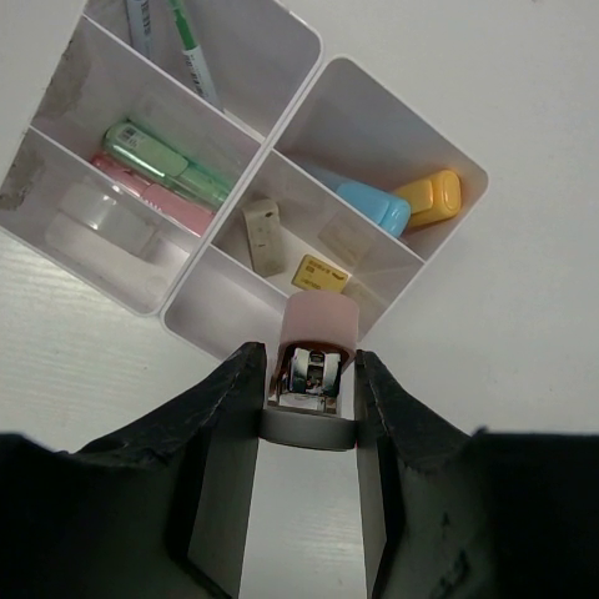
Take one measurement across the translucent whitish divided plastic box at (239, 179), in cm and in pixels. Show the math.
Real size ~ 19.2 cm
Edge pixels: (58, 65), (408, 285)
Apparent size = sqrt((408 - 58)**2 + (285 - 65)**2) = 413 px
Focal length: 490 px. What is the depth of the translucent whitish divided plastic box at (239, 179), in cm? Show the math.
Depth = focal length * real size / apparent size = 490 * 19.2 / 413 = 22.8 cm
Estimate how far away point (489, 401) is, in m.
0.378
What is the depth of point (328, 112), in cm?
25.5
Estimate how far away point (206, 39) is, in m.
0.243
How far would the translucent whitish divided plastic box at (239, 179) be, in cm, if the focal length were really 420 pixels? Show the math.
Depth = focal length * real size / apparent size = 420 * 19.2 / 413 = 19.5 cm
